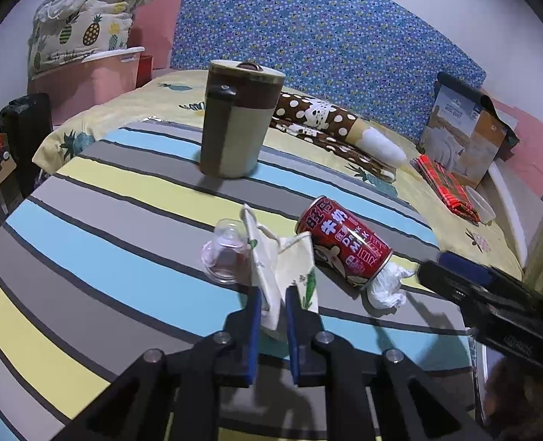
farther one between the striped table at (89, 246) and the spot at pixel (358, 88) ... The spot at pixel (358, 88).
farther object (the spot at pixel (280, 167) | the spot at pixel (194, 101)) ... The spot at pixel (194, 101).
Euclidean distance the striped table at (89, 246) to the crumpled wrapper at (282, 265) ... 17cm.
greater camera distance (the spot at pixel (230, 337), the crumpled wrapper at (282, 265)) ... The crumpled wrapper at (282, 265).
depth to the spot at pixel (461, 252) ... 49cm.
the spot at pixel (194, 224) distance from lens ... 21cm.
